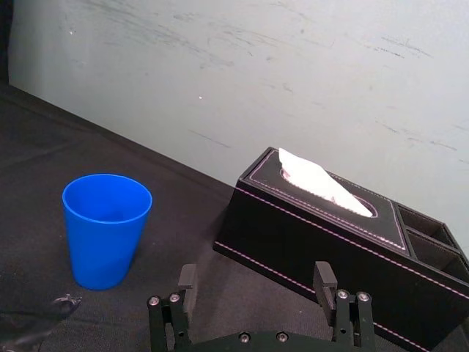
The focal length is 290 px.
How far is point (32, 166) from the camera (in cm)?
35.0
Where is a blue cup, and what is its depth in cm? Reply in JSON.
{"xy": [106, 227], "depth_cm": 19.7}
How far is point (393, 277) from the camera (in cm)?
26.2
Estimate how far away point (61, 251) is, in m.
0.261
